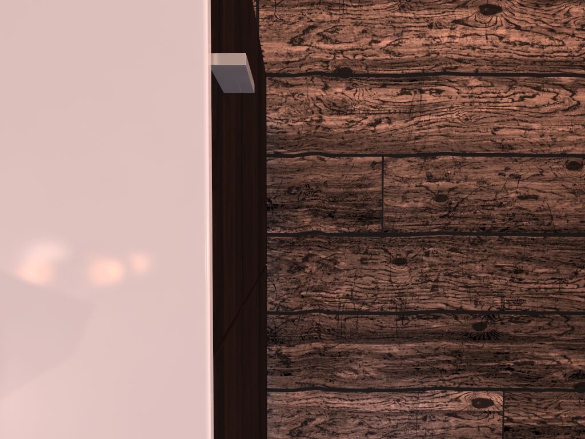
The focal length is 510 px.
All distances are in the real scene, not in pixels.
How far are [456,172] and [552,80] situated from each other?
0.32 meters

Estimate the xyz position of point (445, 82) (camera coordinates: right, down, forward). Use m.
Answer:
(0.37, -0.38, 1.23)

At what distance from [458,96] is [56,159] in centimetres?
112

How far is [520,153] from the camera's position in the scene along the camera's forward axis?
4.02 ft

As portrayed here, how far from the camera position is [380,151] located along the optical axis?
1.23 meters

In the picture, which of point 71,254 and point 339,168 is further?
point 339,168

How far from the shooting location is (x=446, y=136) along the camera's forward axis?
4.02 feet

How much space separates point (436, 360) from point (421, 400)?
110 millimetres

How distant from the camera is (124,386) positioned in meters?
0.30

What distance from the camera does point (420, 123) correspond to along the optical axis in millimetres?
1225

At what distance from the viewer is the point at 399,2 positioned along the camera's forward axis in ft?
4.03

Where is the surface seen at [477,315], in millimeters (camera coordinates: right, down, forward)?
(454, 185, 1244)

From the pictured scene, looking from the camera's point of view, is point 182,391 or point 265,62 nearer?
point 182,391

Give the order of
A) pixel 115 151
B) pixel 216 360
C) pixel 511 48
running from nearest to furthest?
pixel 115 151
pixel 216 360
pixel 511 48

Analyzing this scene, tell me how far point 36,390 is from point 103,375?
4 centimetres

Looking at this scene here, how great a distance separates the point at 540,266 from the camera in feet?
4.05

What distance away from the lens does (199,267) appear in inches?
11.6

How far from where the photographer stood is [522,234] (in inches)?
48.5

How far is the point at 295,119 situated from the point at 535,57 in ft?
1.97

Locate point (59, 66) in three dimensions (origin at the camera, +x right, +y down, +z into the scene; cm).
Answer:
(-14, -10, 29)

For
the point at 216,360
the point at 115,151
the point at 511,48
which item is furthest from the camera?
the point at 511,48

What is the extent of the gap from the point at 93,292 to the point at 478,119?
3.72ft

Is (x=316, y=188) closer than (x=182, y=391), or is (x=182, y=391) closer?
(x=182, y=391)
